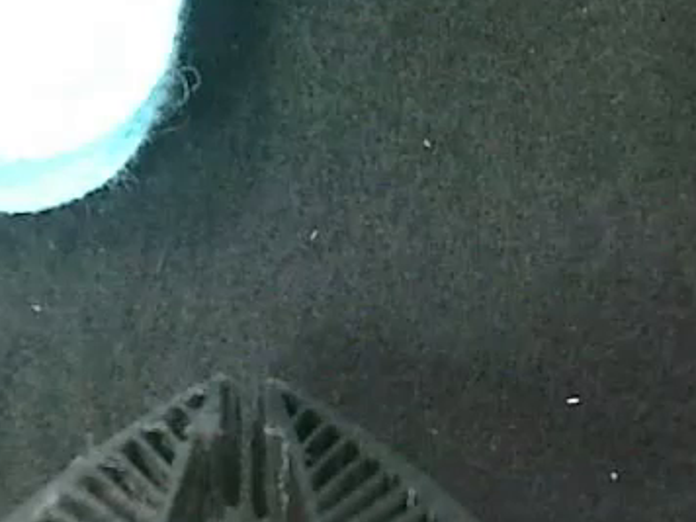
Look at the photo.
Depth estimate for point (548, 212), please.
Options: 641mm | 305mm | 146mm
146mm
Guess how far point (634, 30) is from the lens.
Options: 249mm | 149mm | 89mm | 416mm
149mm
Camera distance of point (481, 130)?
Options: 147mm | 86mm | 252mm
147mm
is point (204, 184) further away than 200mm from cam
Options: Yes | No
No
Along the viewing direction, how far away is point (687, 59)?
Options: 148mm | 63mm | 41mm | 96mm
148mm
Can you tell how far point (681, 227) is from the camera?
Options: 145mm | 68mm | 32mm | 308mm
145mm
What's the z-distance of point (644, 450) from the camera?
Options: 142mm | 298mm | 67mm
142mm
